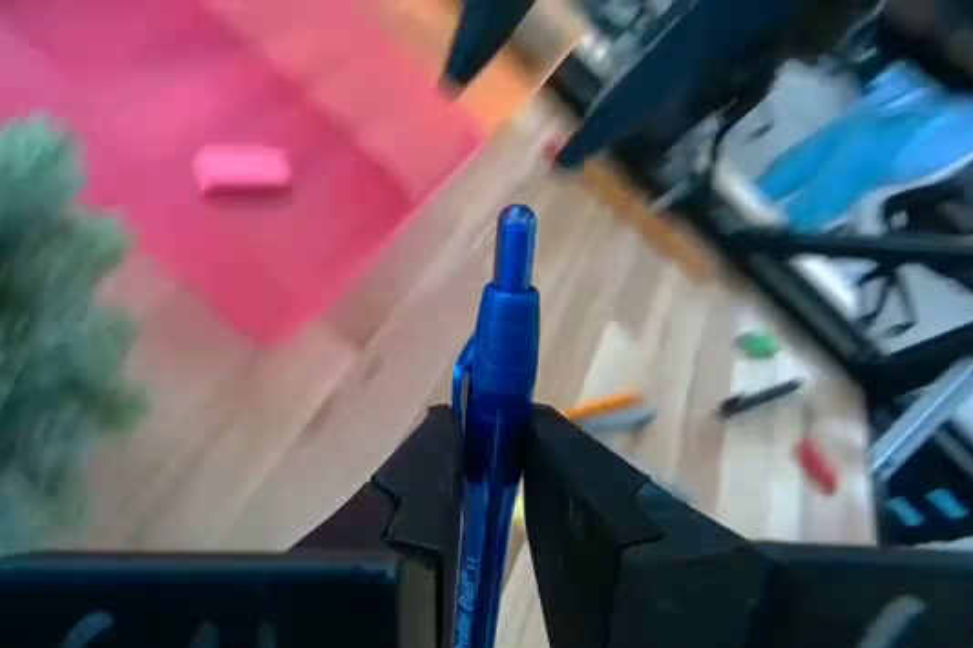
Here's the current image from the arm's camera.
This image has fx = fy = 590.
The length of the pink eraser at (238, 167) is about 5.5cm.
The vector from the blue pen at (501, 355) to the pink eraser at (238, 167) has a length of 28.2cm.
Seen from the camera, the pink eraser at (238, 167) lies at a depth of 32.9cm.
